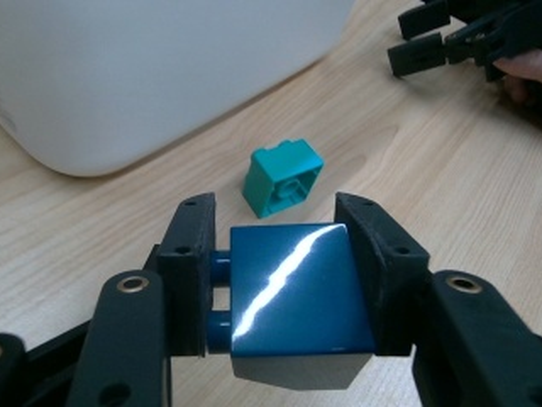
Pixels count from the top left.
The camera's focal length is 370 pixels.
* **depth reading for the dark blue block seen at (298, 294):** 85mm
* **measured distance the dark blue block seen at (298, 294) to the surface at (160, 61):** 115mm
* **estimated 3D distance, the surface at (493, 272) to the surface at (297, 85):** 174mm
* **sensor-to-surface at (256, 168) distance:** 180mm
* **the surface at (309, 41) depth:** 247mm
